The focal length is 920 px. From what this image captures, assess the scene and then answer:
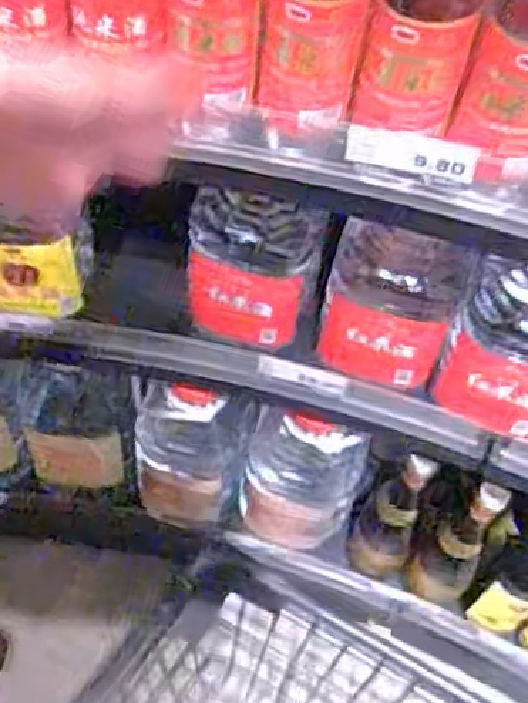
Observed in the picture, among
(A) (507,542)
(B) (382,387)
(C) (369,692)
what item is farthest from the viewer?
(C) (369,692)

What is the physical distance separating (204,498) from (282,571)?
176 mm

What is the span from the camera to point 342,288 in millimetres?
818

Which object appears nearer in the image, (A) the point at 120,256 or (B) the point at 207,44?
(B) the point at 207,44

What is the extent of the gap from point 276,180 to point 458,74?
16.5 centimetres

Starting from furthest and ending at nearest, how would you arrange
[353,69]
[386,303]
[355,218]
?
[386,303] > [355,218] > [353,69]

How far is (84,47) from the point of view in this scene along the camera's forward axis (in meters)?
0.65

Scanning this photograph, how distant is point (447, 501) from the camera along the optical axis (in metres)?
1.02

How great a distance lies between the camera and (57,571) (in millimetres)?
1267

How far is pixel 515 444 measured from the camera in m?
0.91

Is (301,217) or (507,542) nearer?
(301,217)

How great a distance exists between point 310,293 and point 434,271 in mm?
127

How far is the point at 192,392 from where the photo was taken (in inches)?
39.23

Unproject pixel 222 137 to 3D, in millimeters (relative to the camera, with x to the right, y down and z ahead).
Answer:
(-32, -161, 687)

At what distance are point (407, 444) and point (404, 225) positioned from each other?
32.7cm

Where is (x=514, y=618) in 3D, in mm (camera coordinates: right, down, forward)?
(285, 307, 1101)

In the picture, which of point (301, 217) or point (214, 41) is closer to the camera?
point (214, 41)

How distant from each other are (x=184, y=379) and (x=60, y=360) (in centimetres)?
13.5

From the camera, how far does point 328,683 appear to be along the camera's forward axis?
120.6 cm

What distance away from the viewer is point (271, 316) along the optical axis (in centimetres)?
88.6

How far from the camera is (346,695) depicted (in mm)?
1198

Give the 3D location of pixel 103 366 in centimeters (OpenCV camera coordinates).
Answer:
(-17.4, 1.6, 97.6)

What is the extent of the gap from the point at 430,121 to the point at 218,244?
0.790ft
